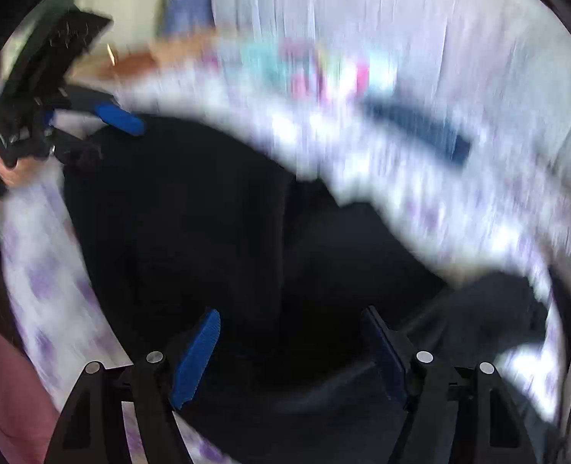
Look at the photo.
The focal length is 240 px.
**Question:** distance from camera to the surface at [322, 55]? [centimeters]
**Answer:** 39.5cm or so.

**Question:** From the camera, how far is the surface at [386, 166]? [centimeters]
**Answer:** Depth: 32.7cm.

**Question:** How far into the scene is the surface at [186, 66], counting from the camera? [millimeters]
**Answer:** That's 534mm.

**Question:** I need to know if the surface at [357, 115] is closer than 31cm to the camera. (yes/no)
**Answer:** no

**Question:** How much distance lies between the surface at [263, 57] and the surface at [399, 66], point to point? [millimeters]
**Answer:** approx 484mm

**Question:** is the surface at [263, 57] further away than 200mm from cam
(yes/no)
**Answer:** yes

